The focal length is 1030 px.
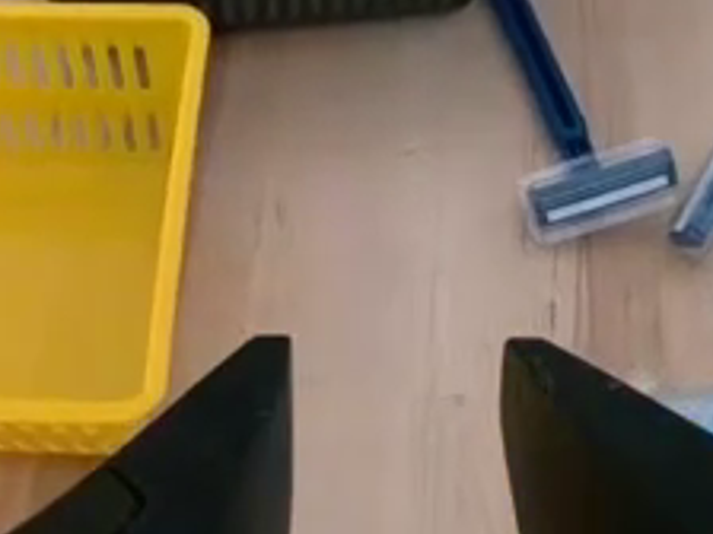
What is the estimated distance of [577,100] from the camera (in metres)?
0.313

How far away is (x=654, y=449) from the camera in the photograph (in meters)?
0.079

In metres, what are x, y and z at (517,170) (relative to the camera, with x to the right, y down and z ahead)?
(0.047, -0.029, 0.307)

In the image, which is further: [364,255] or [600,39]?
[600,39]

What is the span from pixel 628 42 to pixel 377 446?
0.160 meters

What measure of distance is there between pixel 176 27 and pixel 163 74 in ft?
0.056

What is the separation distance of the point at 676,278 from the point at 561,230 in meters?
0.034

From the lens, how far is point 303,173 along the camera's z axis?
12.04 inches

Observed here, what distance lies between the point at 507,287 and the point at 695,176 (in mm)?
70

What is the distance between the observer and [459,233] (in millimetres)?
296

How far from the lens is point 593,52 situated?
33.1 centimetres

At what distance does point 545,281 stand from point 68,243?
0.134 m

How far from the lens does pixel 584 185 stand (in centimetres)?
28.9

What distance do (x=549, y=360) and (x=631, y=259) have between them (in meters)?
0.202

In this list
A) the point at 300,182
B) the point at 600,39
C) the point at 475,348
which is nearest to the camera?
the point at 475,348

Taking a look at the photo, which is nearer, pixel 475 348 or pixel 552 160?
pixel 475 348

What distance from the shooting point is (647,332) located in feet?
0.924

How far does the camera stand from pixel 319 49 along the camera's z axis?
1.081 ft

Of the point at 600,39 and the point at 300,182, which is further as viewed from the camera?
the point at 600,39

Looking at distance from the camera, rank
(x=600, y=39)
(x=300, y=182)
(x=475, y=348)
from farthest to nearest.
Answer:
(x=600, y=39) → (x=300, y=182) → (x=475, y=348)

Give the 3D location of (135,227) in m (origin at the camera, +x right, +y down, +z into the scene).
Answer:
(-0.063, -0.012, 0.291)

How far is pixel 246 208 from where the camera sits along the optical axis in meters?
0.299

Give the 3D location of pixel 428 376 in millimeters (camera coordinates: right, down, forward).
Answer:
(18, 28, 274)
